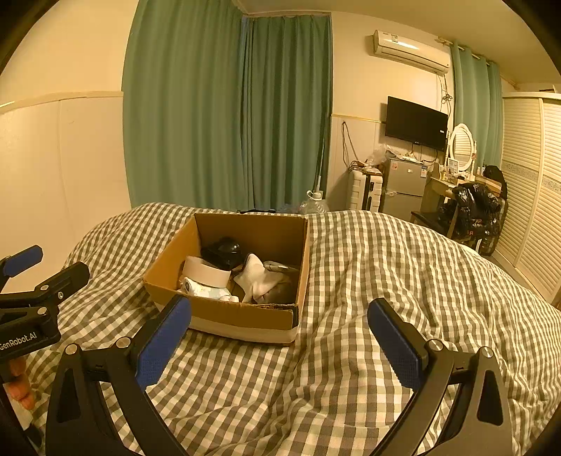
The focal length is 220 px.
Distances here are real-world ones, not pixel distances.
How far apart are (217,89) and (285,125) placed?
821 mm

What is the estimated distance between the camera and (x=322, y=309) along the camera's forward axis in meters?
0.338

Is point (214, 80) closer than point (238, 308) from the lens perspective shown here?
No

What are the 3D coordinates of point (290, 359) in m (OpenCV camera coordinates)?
(0.015, 0.177, 0.273)

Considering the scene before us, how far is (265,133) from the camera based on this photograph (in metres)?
2.048

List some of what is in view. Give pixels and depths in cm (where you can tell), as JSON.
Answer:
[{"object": "wardrobe", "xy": [529, 182]}, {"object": "checked bed cover", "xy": [403, 280], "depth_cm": 33.9}]

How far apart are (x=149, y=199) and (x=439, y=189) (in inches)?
93.86

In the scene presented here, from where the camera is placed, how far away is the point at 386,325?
82 mm

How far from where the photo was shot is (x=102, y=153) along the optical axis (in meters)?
0.577

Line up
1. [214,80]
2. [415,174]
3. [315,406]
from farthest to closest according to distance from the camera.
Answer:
[415,174] → [214,80] → [315,406]

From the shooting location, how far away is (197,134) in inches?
50.88

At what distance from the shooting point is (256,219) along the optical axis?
39.0 centimetres

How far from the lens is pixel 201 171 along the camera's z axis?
1.443m

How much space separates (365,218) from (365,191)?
146.5 centimetres

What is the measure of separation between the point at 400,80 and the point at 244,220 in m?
2.369

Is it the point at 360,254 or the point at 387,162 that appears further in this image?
the point at 387,162

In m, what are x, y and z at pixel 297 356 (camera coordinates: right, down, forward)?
(0.025, 0.174, 0.275)

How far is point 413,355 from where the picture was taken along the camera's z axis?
0.059 m
